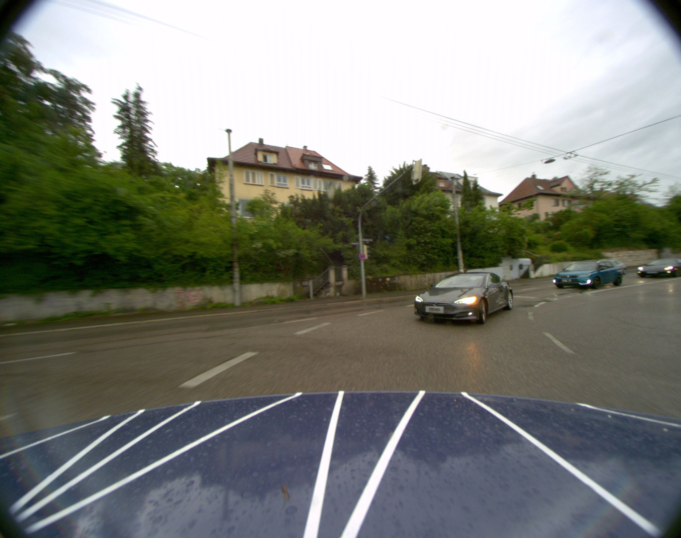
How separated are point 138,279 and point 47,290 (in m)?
2.70

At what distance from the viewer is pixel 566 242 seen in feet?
103

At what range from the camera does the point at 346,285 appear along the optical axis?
1578cm

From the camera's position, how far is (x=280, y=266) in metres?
13.7

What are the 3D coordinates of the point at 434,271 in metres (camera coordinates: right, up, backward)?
(7.61, 0.03, -19.71)

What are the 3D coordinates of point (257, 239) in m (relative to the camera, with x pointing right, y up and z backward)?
(-4.43, 1.67, -12.53)

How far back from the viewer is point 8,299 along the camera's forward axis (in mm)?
8725

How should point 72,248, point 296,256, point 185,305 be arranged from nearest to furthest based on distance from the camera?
point 72,248 → point 185,305 → point 296,256

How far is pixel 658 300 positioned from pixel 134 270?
77.6 feet

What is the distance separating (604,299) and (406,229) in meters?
11.8

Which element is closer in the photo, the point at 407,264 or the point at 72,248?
the point at 72,248

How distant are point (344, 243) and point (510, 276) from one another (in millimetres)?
19145

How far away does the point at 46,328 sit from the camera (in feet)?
28.3

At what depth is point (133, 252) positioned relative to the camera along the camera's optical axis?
10065mm

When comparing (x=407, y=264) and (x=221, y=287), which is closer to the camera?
(x=221, y=287)

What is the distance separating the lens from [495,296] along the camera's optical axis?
7.54 m

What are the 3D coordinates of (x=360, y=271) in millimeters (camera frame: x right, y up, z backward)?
(1294, 8, -16966)

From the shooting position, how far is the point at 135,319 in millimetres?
10029

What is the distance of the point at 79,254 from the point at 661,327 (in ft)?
62.1

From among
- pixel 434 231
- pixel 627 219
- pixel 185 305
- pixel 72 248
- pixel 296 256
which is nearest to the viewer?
pixel 72 248

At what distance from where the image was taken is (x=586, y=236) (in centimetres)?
2792

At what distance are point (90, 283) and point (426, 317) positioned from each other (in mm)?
13190
